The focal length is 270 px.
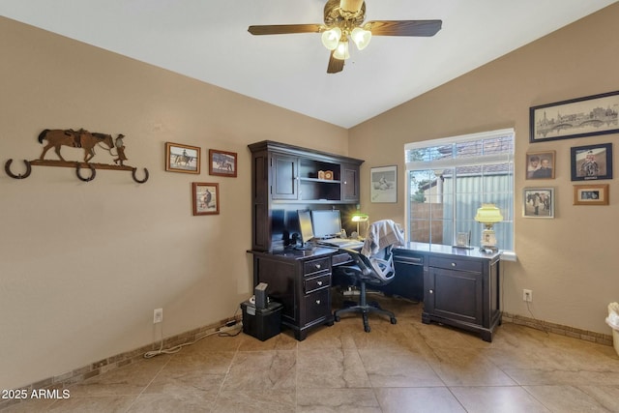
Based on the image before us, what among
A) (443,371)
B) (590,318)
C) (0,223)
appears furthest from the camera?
(590,318)

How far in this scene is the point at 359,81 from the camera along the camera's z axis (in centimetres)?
316

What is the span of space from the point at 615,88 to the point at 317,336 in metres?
3.70

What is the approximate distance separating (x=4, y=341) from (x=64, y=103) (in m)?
1.71

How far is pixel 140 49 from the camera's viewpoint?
225cm

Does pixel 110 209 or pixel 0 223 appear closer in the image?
pixel 0 223

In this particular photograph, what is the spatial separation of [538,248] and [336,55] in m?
2.92

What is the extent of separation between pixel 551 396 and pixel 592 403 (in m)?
0.22

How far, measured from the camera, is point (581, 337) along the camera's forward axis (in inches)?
105

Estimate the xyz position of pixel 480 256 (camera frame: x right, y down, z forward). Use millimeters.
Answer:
(1715, 505, 2721)

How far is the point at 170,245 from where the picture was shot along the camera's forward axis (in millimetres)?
2559

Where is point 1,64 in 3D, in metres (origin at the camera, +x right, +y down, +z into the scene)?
(-2.05, -0.95, 1.80)

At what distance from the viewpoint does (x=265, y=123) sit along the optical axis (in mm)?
3332

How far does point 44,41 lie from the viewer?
76.8 inches

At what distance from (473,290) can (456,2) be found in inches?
103

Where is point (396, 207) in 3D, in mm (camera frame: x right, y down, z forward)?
(1267, 14, 3963)

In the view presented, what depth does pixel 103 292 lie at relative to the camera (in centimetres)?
220

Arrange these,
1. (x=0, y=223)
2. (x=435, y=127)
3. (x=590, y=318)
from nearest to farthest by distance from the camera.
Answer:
(x=0, y=223)
(x=590, y=318)
(x=435, y=127)

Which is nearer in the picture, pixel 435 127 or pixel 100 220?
pixel 100 220

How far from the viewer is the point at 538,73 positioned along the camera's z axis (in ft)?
9.44

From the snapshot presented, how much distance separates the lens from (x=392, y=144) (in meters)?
4.00

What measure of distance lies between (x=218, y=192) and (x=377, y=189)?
238 cm

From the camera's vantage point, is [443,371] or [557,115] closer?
[443,371]
